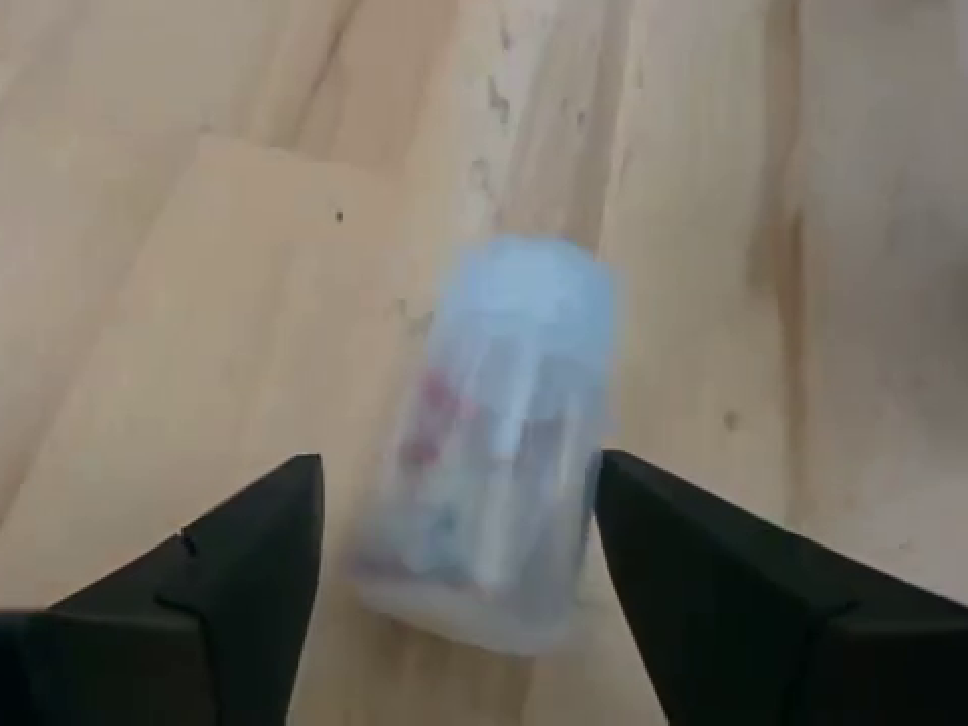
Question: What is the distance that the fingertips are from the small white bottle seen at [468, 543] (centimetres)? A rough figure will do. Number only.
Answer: 1

